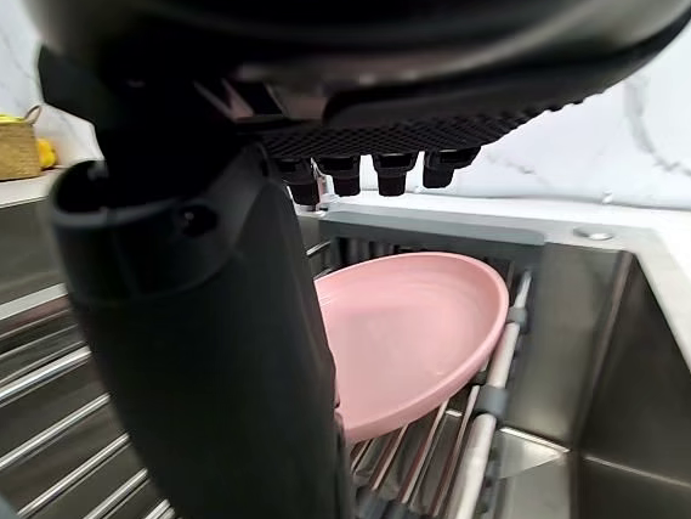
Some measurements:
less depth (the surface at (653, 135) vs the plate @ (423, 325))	the plate @ (423, 325)
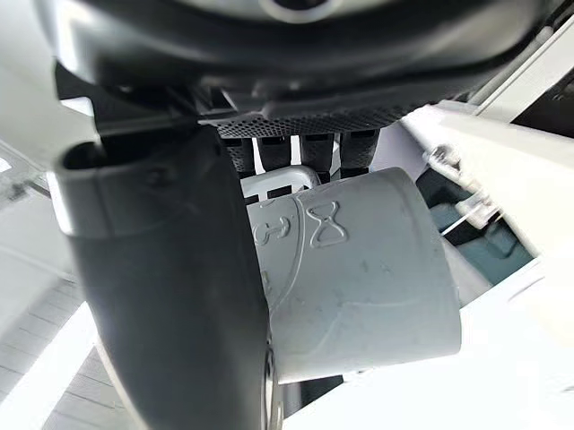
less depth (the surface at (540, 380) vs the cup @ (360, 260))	the cup @ (360, 260)
